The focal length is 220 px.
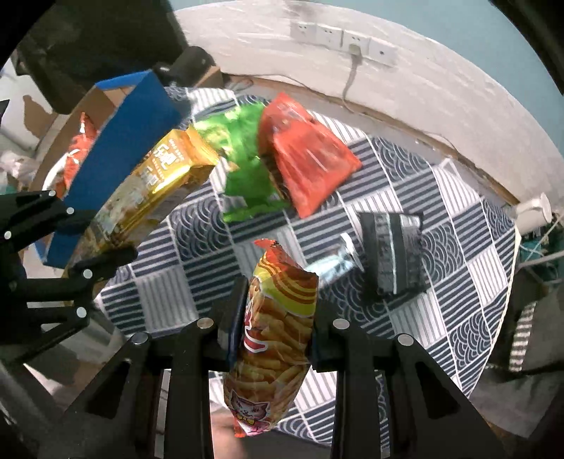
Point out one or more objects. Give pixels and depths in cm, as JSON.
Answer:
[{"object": "red bag", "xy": [307, 155], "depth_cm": 25.1}, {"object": "dark pack", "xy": [395, 254], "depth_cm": 21.8}, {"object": "silver wrapper", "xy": [335, 263], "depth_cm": 22.4}, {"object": "orange stick-snack bag", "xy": [275, 339], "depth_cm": 7.5}, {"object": "green bag", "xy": [247, 166], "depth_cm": 21.7}]

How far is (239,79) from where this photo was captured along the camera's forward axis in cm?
81.3

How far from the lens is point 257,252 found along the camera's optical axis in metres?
0.26

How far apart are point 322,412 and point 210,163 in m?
0.28

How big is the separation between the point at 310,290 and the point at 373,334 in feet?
0.67

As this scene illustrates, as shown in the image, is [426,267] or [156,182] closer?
[156,182]

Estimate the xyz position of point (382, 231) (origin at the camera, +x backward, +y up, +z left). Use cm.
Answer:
(-22.9, -0.3, -12.7)

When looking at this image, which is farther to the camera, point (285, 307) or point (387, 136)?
point (387, 136)

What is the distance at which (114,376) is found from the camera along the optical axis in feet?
0.15

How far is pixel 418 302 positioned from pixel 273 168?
257 mm

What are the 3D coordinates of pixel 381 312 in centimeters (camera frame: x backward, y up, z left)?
(-22.8, -10.3, -13.2)

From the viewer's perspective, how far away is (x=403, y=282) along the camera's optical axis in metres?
0.21

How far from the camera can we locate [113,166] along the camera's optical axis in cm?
23.3

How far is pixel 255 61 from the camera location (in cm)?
69.1

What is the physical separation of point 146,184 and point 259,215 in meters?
0.16

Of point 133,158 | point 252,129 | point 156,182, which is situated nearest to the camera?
point 156,182

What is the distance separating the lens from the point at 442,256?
0.23 m

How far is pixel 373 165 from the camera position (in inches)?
10.23
